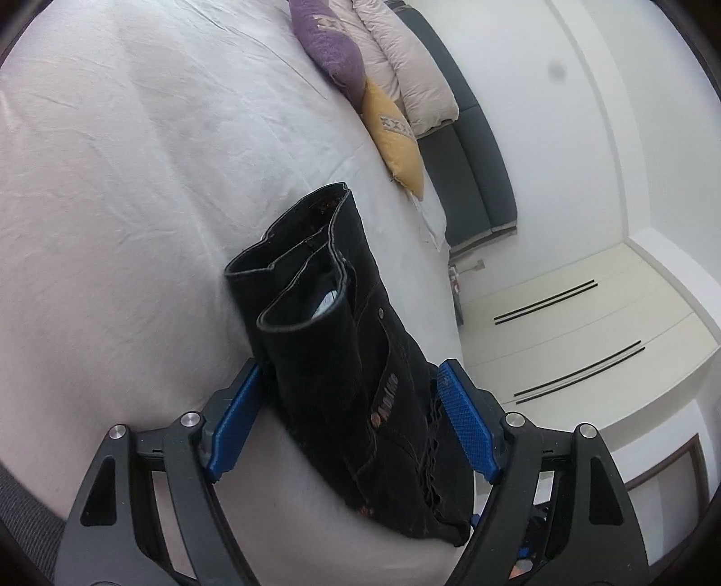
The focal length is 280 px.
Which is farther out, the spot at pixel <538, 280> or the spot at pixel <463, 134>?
the spot at pixel <538, 280>
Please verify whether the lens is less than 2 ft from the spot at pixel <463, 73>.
no
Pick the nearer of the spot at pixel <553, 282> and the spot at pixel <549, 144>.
the spot at pixel <549, 144>
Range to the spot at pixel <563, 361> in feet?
4.9 ft
